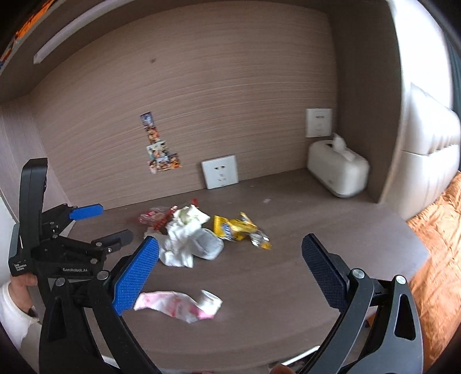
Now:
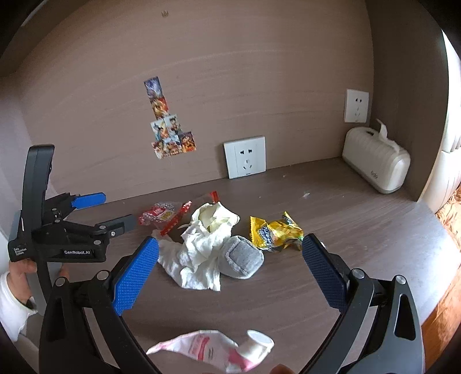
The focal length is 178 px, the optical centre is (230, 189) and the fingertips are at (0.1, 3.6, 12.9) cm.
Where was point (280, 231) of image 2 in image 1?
[237, 226]
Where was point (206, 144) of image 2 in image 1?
[189, 163]
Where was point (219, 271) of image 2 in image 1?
[191, 253]
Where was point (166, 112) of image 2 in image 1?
[158, 138]
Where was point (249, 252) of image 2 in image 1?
[209, 238]
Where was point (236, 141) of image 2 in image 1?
[211, 159]
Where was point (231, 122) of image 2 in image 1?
[208, 145]
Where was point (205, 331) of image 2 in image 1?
[177, 293]
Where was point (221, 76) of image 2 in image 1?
[198, 110]
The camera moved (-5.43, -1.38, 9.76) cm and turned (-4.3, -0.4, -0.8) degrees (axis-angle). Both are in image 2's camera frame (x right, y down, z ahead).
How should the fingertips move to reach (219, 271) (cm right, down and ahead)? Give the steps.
Match in image 1: (191, 253)
Lens distortion: small
Corrected for the turn = (191, 253) rotated by (4.3, 0.4, 0.8) degrees = (192, 238)
Parallax in y = 238 - 271 = -33 px
Pixels from centre = 238 - 189 = 49 px
Depth = (focal length * move down - pixels from centre * move ahead) / parallax = (178 * (-1.38) - 49 * 9.76) / (-33) = (-245.64 - 478.24) / (-33) = -723.88 / (-33) = 21.9 cm
Right of the camera: about -1.4 cm
Down from the camera: about 11.0 cm
Offset = (right, down, depth) - fingertips = (-1.4, 11.0, 21.9) - (0.1, 3.6, 12.9) = (-1.5, 7.4, 9.0) cm
Between the fingers? no
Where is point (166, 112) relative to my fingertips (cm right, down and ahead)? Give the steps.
Match in image 1: (158, 138)
Lens distortion: too large to triangulate
Estimated depth: about 28.8 cm
Right of the camera: about -11.5 cm
Down from the camera: about -14.1 cm
Offset = (right, down, depth) - fingertips = (-11.5, -14.1, 28.8) - (0.1, 3.6, 12.9) = (-11.6, -17.7, 15.9) cm
Between the fingers? no
